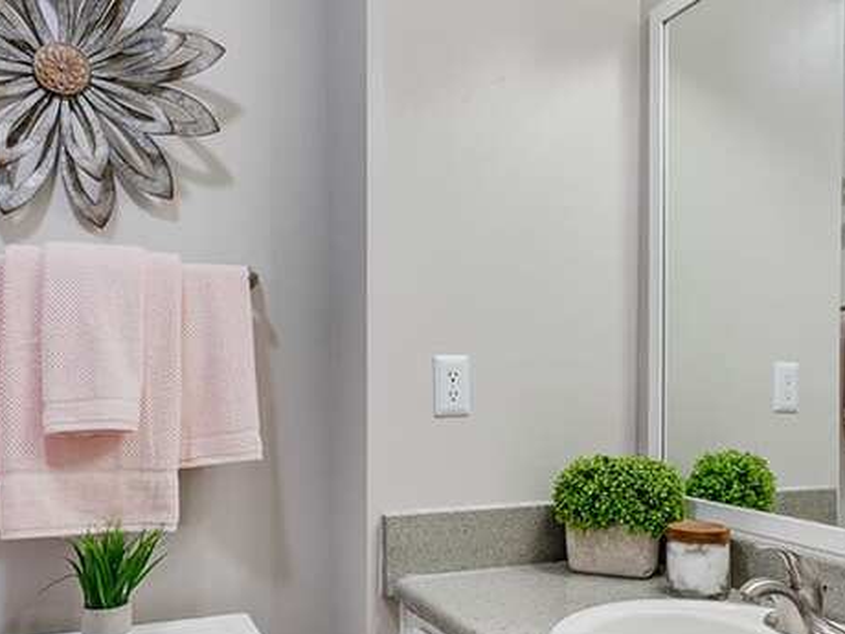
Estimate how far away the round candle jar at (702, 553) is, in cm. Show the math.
Opposite edges: (697, 520), (697, 597)
Real size ≈ 12.8 cm
Size in the image = 597 - 520 = 77 px
Focal length ≈ 810 px
Distance from the camera = focal length × real size / size in the image = 810 × 12.8 / 77 = 134.6 cm
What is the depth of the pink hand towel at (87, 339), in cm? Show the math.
Opposite edges: (94, 244), (90, 432)
Real size ≈ 31.5 cm
Size in the image = √((94 - 90)² + (432 - 244)²) = 188 px
Distance from the camera = focal length × real size / size in the image = 810 × 31.5 / 188 = 135.7 cm
